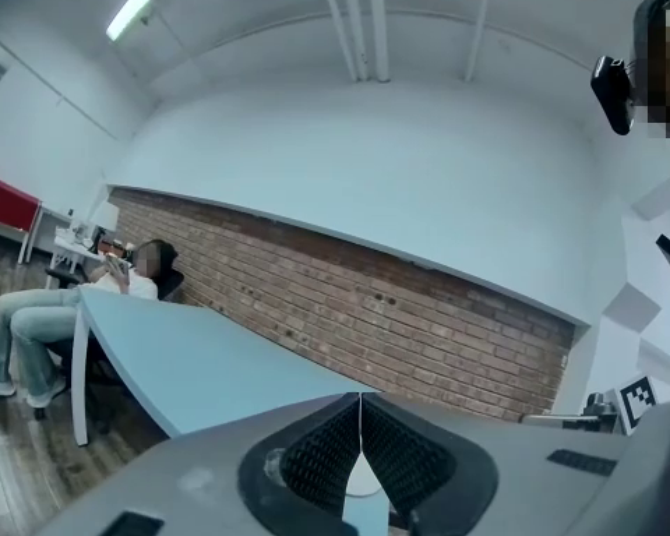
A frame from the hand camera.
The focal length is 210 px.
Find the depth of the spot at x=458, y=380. 84.2 centimeters
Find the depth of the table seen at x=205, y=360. 59.4 centimeters
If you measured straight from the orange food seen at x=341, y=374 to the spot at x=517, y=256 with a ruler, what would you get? No orange food in view
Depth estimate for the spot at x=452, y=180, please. 100.9 centimeters
